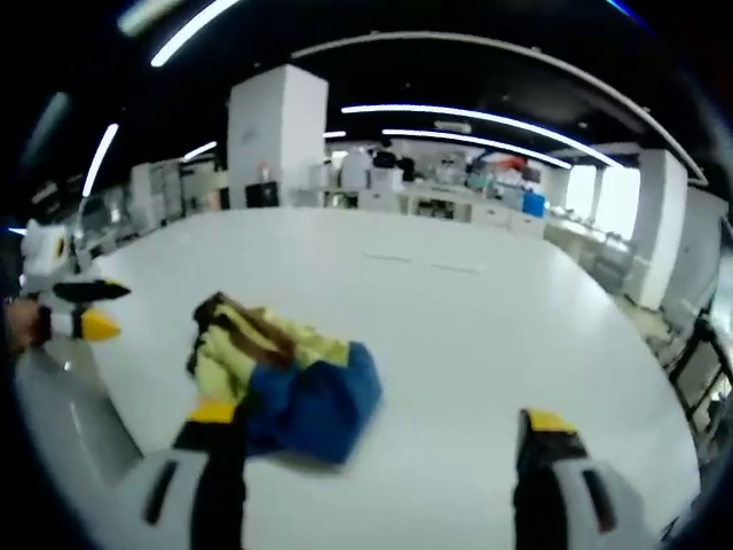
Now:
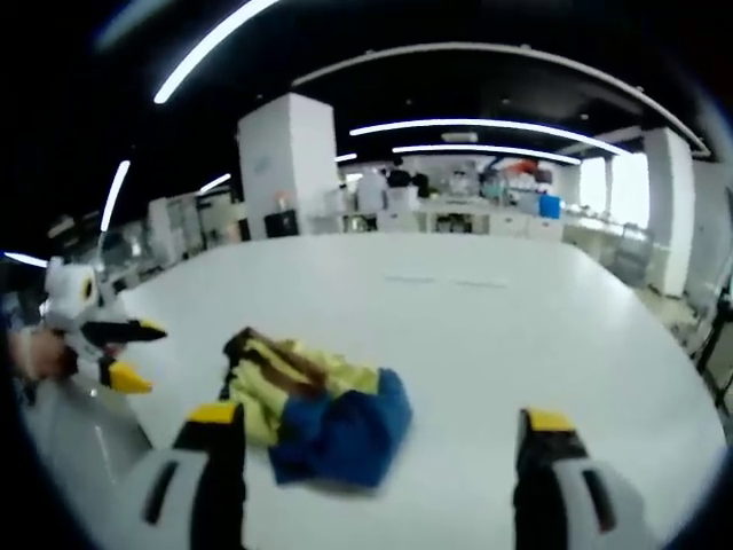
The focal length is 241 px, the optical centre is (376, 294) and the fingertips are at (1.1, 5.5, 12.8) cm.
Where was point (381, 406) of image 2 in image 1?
[350, 379]
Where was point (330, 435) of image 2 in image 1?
[297, 407]
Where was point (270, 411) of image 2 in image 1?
[237, 379]
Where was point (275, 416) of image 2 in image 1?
[241, 384]
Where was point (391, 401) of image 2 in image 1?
[360, 374]
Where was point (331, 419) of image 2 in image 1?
[299, 389]
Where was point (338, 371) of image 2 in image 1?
[308, 342]
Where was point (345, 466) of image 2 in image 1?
[311, 441]
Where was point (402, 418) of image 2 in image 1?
[371, 393]
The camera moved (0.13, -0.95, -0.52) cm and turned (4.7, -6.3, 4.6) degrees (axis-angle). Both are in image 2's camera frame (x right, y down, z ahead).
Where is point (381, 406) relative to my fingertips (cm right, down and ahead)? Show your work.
In image 1: (350, 379)
Lens distortion: small
Corrected for the turn = (350, 379) rotated by (-4.7, 6.3, -4.6) degrees = (384, 402)
Shift in y = 402 − 406 = -4 px, too small to triangulate
Estimated depth ≈ 20.0 cm
Right of the camera ≈ 0.5 cm
Down from the camera ≈ 10.0 cm
From the fingertips = (right, down, depth) − fingertips = (0.5, 10.0, 20.0) − (1.1, 5.5, 12.8) = (-0.6, 4.5, 7.2) cm
Between the fingers? no
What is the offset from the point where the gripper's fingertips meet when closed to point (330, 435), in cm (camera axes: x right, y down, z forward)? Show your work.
In image 1: (297, 407)
Lens distortion: too large to triangulate
Estimated depth ≈ 17.4 cm
Right of the camera ≈ -3.9 cm
Down from the camera ≈ 11.8 cm
From the fingertips = (right, down, depth) − fingertips = (-3.9, 11.8, 17.4) − (1.1, 5.5, 12.8) = (-5.0, 6.3, 4.6) cm
Between the fingers? no
